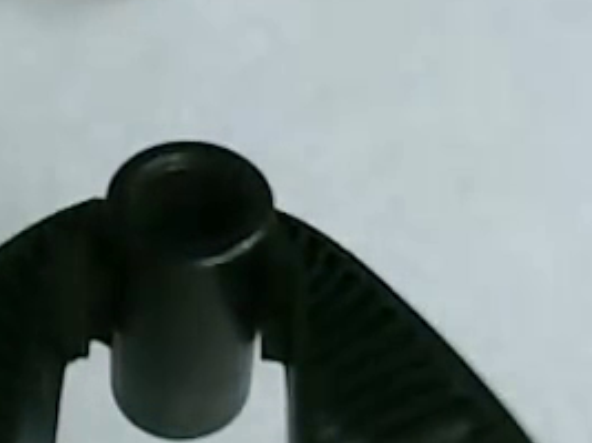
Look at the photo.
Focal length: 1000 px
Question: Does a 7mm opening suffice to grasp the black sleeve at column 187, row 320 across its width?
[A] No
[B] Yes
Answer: A

